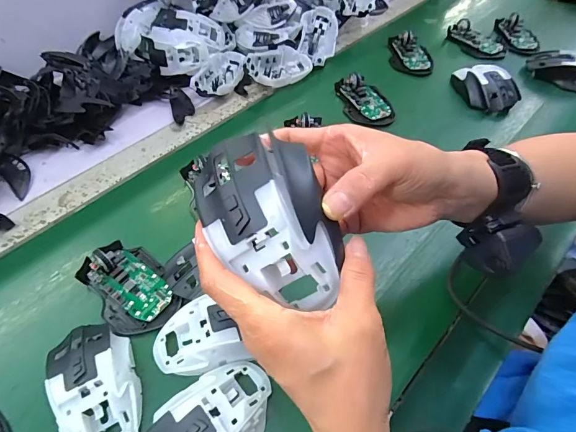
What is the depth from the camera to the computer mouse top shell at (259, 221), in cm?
21.6
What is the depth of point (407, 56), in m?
0.631
